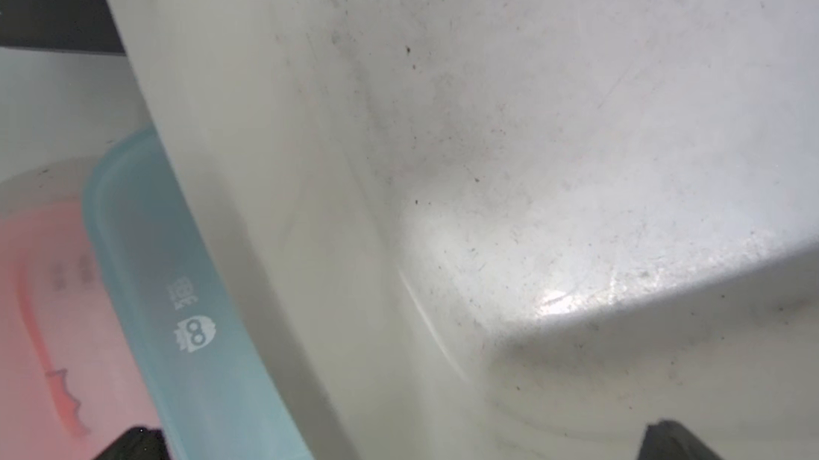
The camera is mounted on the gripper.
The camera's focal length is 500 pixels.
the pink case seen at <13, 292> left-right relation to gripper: left
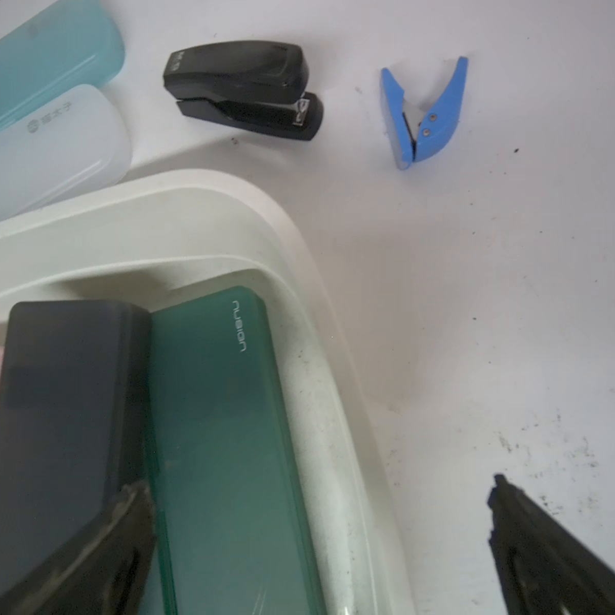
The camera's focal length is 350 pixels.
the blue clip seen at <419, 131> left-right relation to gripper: right
